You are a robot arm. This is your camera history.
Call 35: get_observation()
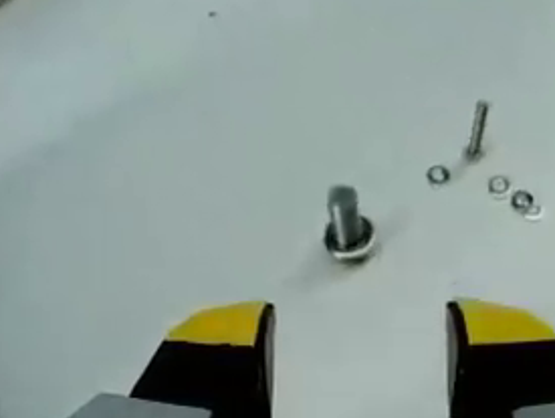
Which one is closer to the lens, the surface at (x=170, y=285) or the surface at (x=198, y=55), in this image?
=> surface at (x=170, y=285)
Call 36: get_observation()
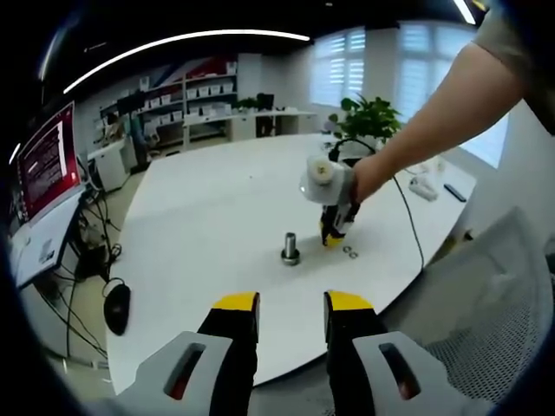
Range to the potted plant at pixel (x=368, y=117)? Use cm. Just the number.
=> 79.0
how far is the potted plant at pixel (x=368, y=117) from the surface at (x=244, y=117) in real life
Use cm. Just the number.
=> 231.5
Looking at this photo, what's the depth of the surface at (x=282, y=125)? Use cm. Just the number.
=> 348.4
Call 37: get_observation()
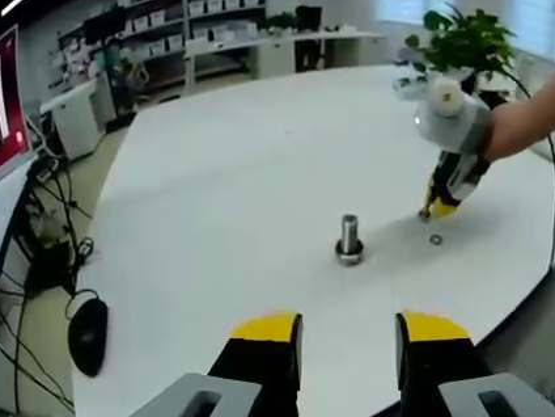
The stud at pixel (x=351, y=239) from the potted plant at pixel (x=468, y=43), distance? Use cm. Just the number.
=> 81.5
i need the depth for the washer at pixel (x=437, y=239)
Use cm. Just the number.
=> 34.1
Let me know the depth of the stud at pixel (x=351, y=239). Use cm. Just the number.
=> 32.0
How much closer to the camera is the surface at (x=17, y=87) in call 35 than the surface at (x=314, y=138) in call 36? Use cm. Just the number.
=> 65.0
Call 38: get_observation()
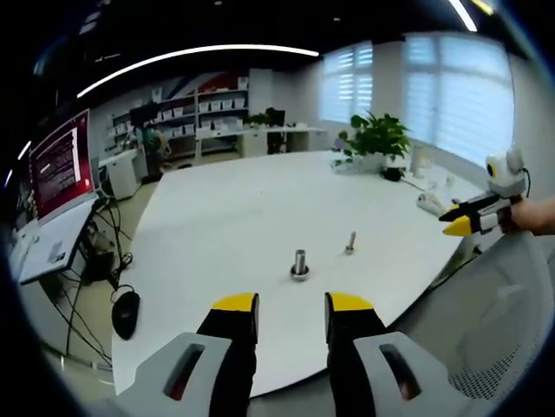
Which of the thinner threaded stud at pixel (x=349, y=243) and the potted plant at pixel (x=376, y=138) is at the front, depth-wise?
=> thinner threaded stud
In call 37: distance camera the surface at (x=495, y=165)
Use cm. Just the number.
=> 45.0
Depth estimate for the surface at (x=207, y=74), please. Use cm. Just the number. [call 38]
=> 351.9
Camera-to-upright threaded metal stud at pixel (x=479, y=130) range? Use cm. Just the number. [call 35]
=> 29.9
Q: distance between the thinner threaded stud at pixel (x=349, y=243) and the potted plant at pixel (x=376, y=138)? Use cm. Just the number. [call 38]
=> 69.8
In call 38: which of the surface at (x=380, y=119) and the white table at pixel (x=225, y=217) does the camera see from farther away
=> surface at (x=380, y=119)
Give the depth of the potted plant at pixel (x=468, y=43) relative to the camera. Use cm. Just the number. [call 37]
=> 61.9
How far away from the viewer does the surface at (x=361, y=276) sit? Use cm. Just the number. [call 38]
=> 35.1
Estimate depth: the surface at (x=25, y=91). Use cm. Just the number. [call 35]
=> 54.9
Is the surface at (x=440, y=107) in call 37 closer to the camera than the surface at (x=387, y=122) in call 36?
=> Yes.
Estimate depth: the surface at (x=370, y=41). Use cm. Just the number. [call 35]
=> 44.2
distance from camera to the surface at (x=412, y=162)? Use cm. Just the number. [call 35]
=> 34.2
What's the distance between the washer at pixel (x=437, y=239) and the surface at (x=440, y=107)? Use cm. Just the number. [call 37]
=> 19.7
